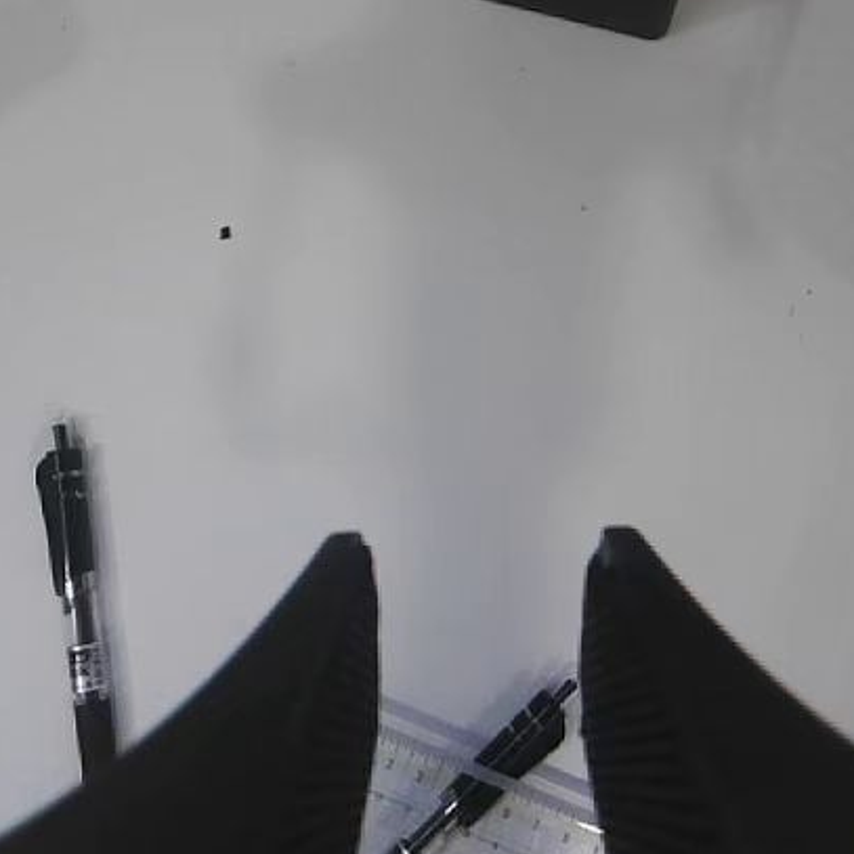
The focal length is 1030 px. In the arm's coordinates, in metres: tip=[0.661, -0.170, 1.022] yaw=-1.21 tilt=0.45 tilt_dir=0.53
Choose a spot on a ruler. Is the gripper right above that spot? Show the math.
Ruler: at (502, 804)
Spot straight below the gripper: (516, 426)
Offset right in the picture ~ -0.005 m
Offset up in the picture ~ -0.123 m
Picture right, in the arm's axes = (cos(yaw), sin(yaw)) = (cos(-1.21), sin(-1.21)) = (0.353, -0.936)
Picture up, in the arm's axes = (-sin(yaw), cos(yaw)) = (0.936, 0.353)
Move = offset right * picture right + offset up * picture up = -0.005 * (0.353, -0.936) + (-0.123) * (0.936, 0.353) = (-0.117, -0.039) m
Goal = tip + move = (0.661, -0.170) + (-0.117, -0.039) = (0.544, -0.209) m
Length of the move = sqrt((-0.117)**2 + (-0.039)**2) = 0.123 m
Lined up (within 0.02 m)? 0.123 >= 0.02, so no
